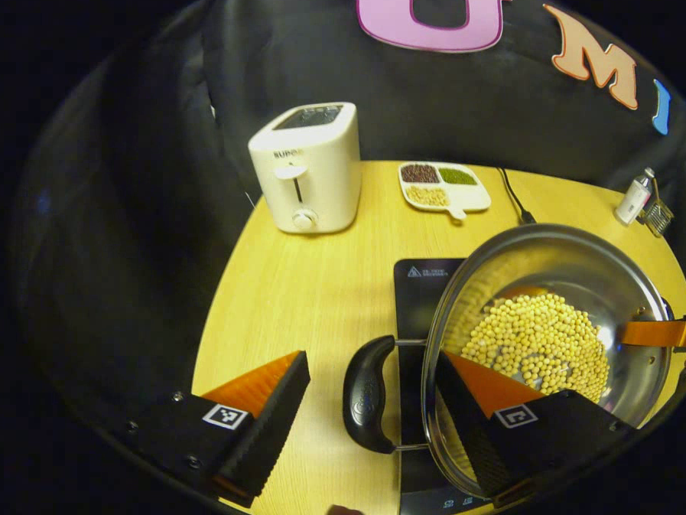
### Measure the straight-line distance from the spot at (355, 279) to the spot at (473, 223). Report lengths in mm.
214mm

### So how far away from us is the spot at (492, 203) in this picture? Report lengths in mm.
364mm

### Judging from the image, how far is the spot at (492, 203) from the spot at (390, 126)? Report lengths in mm.
279mm

### Is the spot at (287, 379) in excess of 60mm from the lens? Return a boolean.
True

